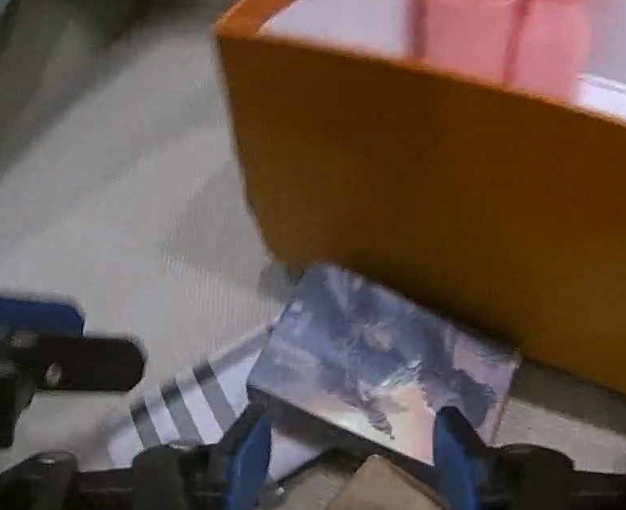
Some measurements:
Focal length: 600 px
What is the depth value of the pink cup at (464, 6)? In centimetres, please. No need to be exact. 28
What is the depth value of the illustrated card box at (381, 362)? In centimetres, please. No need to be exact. 20
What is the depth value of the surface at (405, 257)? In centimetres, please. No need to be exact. 22
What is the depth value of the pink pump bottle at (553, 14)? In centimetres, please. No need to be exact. 27
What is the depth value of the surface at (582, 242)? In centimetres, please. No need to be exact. 17
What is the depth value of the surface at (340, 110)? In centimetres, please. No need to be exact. 19
